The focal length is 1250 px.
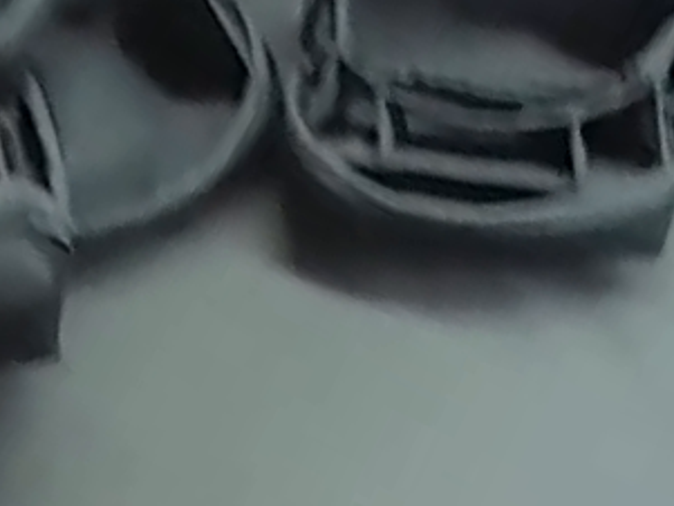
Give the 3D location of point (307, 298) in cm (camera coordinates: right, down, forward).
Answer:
(-1.3, 2.0, 55.4)

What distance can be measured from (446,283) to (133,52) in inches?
6.92

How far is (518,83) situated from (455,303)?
0.10m

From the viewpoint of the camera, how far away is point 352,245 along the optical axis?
0.55 m

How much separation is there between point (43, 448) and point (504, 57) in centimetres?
26.2

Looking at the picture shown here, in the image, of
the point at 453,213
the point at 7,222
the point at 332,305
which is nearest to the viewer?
the point at 7,222

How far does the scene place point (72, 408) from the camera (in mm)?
524

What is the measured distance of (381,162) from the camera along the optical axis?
20.30 inches

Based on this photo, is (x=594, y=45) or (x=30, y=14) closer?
(x=30, y=14)

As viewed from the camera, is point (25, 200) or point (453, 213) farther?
point (453, 213)

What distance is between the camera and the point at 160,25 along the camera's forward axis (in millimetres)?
563

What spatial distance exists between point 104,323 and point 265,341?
0.07m

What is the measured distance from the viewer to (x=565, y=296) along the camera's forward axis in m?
0.56

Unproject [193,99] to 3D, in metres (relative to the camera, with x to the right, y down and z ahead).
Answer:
(-0.066, -0.070, 0.577)

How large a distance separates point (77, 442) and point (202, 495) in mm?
60

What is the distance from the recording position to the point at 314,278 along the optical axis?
0.55 metres

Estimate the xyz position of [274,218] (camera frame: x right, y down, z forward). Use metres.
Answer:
(-0.027, -0.015, 0.549)

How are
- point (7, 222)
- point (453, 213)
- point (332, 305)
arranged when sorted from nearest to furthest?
point (7, 222) < point (453, 213) < point (332, 305)

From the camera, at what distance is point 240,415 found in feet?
1.80

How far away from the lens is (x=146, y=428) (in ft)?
1.76

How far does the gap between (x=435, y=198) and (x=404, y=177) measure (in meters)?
0.02

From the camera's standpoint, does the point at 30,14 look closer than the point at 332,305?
Yes

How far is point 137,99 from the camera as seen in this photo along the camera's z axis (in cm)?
56.9
